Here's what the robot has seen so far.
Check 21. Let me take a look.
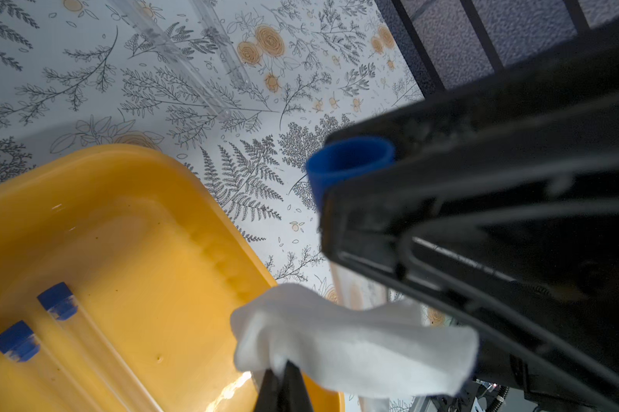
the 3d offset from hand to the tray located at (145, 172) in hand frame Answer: Left by 8.7 centimetres, up by 4.0 centimetres, forward by 10.5 centimetres
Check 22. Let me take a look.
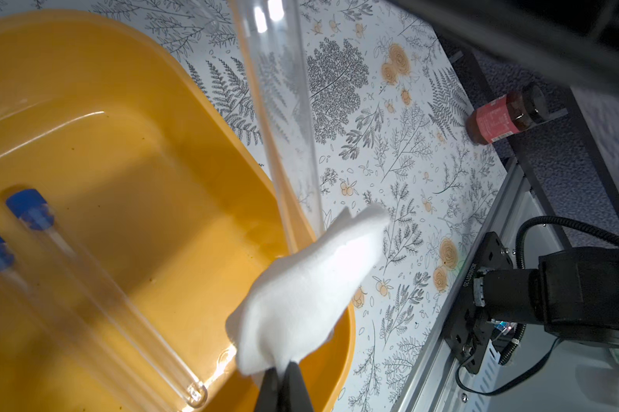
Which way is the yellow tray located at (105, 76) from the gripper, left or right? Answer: Left
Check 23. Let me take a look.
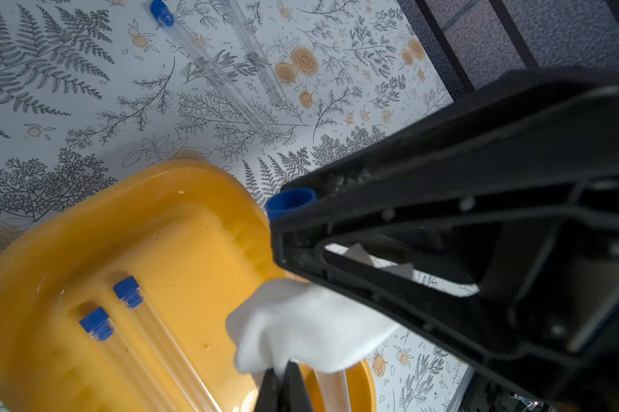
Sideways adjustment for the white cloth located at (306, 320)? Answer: Right by 1.0 centimetres
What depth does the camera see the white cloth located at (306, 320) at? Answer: About 9.2 centimetres
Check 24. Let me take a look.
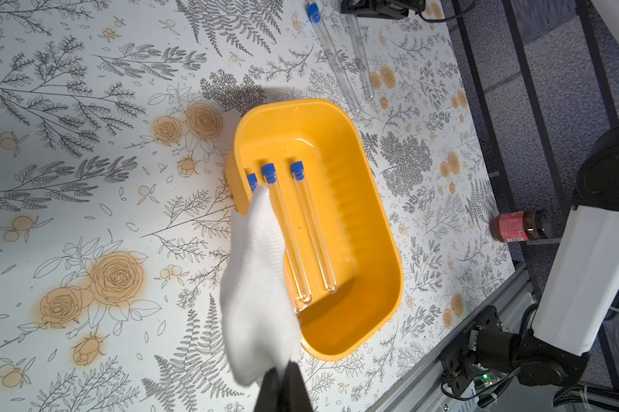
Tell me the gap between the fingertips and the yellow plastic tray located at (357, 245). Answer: About 27.7 centimetres
